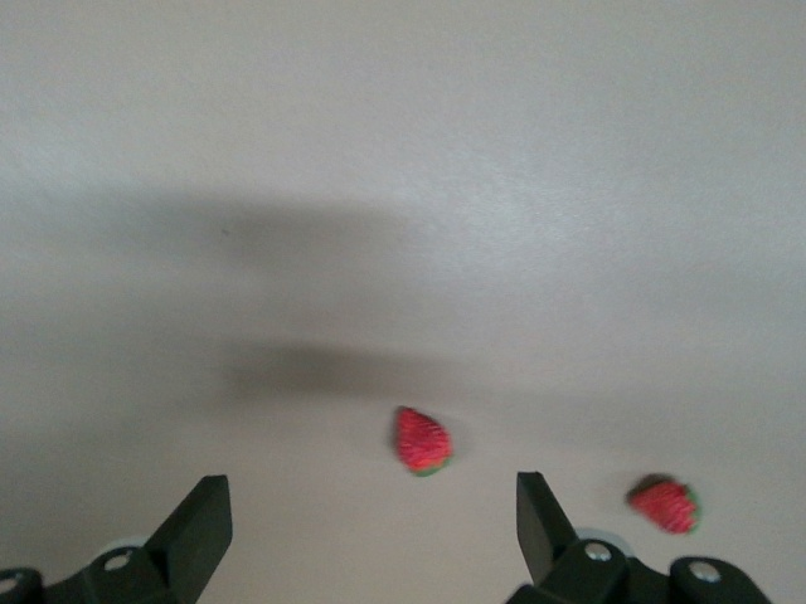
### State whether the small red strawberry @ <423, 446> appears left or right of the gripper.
Right!

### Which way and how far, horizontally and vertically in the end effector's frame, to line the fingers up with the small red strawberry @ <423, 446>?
22 mm to the right, 31 mm down.

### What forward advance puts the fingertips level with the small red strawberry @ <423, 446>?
103 mm.

